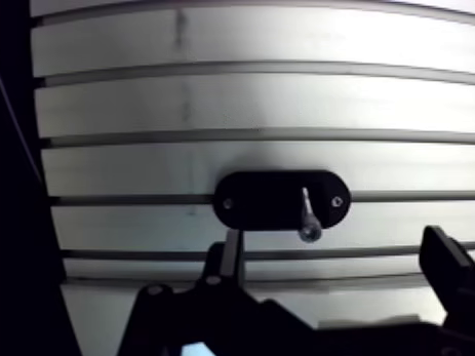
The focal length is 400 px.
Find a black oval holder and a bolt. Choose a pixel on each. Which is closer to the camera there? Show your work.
Black oval holder: at (264, 195), depth ≈ 28.8 cm
Bolt: at (308, 218), depth ≈ 26.2 cm
Comparison: 26.2 < 28.8
Closer to the camera: bolt
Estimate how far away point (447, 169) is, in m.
0.301
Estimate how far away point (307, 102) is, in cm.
28.0
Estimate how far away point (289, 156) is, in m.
0.293
